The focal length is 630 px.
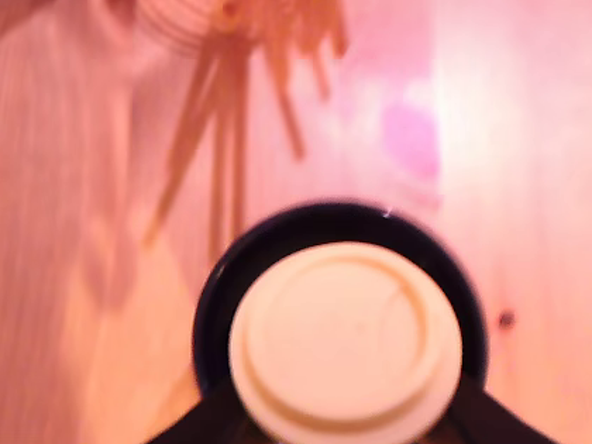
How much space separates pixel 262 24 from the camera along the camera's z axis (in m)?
0.296

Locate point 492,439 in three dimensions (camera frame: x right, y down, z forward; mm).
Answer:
(27, 30, 86)

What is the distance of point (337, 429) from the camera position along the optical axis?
0.287ft

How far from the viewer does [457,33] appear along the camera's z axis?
299mm

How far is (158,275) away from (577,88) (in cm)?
21.0

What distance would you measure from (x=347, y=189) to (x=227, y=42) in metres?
0.087

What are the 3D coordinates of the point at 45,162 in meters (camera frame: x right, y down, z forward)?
(-0.107, -0.025, 0.277)

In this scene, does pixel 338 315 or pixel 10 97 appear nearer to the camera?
pixel 338 315

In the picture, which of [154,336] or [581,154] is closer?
[154,336]

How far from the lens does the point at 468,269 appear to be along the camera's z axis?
27.6cm

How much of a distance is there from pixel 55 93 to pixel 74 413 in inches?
5.37

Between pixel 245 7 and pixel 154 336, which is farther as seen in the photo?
pixel 245 7

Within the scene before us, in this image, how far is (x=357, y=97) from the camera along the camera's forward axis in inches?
11.43

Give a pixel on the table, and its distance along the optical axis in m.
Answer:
[525, 90], 0.295 m

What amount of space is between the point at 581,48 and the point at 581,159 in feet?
0.184

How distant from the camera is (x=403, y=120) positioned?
289 millimetres

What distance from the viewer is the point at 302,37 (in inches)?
11.62

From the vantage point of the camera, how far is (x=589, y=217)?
0.283 metres
